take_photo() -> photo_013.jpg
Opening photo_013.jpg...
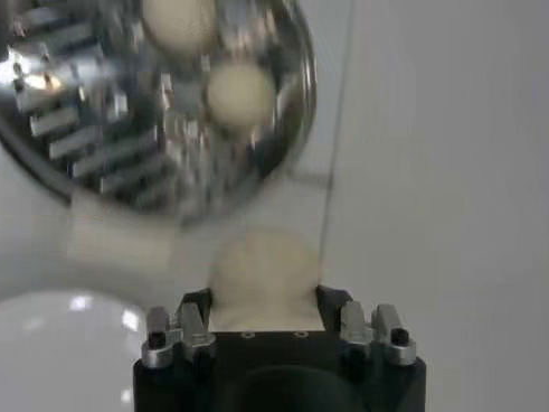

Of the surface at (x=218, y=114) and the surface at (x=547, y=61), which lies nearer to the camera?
The surface at (x=218, y=114) is closest.
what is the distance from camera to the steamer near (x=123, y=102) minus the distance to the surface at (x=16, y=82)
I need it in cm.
Roughly 5.0 cm.
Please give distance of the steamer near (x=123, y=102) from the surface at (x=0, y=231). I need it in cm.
Around 21.4 cm.
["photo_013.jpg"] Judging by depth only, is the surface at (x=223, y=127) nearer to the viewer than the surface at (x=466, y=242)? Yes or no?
yes
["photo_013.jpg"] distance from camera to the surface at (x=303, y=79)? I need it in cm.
The depth is 37.1 cm.
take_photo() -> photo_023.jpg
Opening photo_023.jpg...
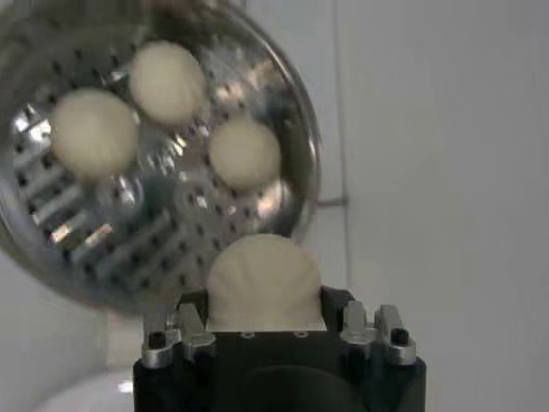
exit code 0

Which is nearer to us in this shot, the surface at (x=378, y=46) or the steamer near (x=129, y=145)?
The steamer near (x=129, y=145).
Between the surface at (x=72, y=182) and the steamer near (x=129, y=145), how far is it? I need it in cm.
6.4 cm or so.
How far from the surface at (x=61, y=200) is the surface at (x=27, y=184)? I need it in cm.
I'd say 3.1 cm.
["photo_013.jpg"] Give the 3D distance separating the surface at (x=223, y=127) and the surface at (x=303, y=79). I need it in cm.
roughly 9.5 cm
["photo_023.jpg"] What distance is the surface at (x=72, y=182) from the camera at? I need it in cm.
Maybe 32.5 cm.
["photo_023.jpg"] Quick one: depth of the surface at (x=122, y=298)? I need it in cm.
Maybe 31.3 cm.
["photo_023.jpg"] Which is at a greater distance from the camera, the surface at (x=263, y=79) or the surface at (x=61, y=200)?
The surface at (x=263, y=79) is the farther one.
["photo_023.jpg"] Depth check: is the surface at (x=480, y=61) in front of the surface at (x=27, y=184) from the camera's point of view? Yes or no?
no
